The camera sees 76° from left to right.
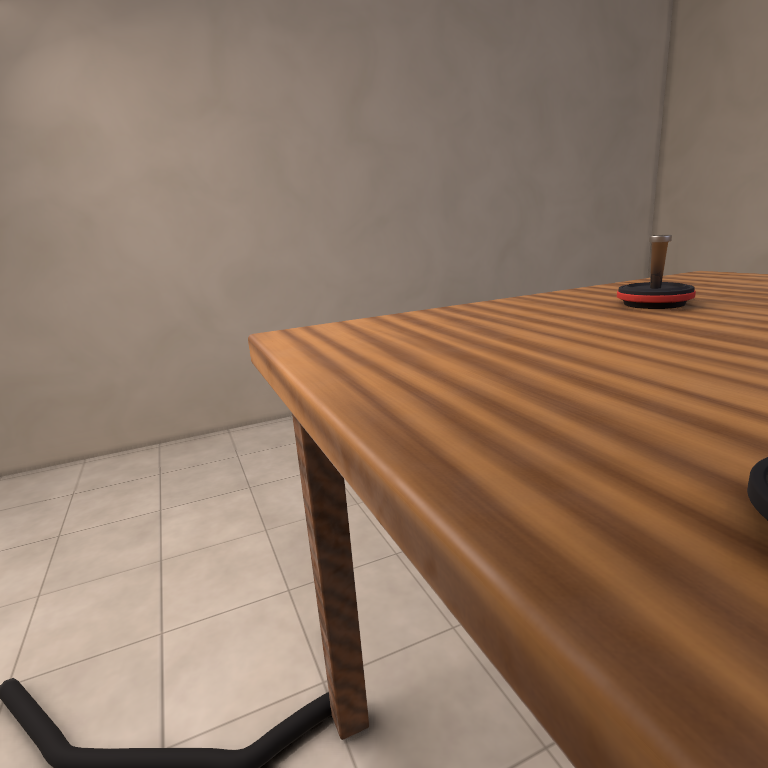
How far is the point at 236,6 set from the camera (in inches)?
81.28

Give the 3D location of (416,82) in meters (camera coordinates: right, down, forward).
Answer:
(0.162, -1.500, 2.447)

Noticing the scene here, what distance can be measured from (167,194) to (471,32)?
1.723 m

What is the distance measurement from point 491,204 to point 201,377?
183.5 cm

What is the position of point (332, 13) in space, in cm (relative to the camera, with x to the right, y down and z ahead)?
(-23.2, -167.0, 221.8)

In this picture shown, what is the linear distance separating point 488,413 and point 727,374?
9.04 inches

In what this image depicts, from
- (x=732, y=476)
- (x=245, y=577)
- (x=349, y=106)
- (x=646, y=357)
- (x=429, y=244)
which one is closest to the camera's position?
(x=732, y=476)

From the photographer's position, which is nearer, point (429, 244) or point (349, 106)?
point (349, 106)

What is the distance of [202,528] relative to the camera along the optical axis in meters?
1.653

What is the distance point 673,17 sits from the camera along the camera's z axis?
296.0 centimetres

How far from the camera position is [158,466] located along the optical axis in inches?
84.15

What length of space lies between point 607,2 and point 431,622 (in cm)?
334.8

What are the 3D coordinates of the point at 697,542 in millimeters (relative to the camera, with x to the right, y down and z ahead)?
(140, 71, 220)

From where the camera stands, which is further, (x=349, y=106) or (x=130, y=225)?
(x=349, y=106)

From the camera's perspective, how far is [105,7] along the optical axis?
74.57 inches

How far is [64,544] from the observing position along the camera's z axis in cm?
161.7

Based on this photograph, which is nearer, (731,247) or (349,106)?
(349,106)

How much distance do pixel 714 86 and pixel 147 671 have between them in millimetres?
3793

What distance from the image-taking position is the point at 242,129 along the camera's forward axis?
2188 mm

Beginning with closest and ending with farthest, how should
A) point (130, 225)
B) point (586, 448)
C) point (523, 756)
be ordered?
1. point (586, 448)
2. point (523, 756)
3. point (130, 225)

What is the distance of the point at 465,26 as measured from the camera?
8.125 feet

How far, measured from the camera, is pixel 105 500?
188.1 centimetres

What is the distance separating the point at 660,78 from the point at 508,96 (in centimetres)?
115.7
